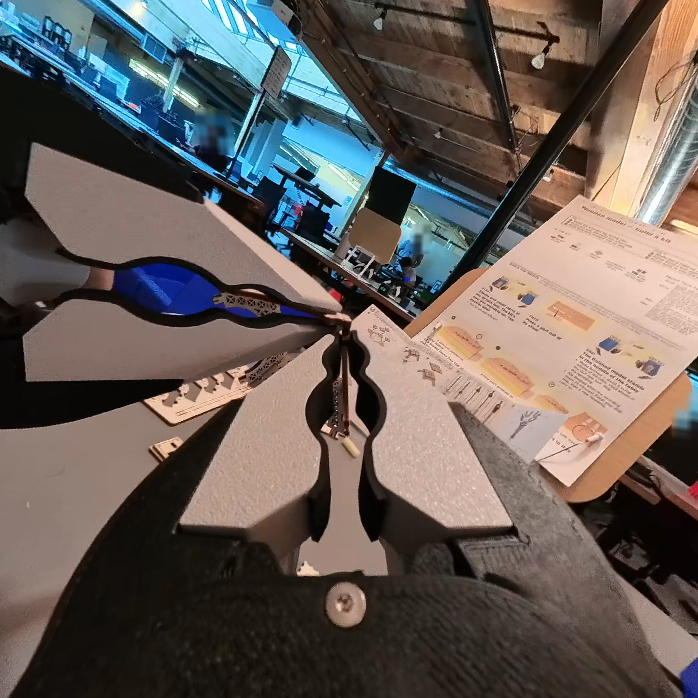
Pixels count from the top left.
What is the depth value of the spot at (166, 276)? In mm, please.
539
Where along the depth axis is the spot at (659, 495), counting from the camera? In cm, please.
136.5
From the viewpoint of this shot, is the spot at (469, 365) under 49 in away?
Yes
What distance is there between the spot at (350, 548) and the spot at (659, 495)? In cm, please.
168.8
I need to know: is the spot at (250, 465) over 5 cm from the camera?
Yes
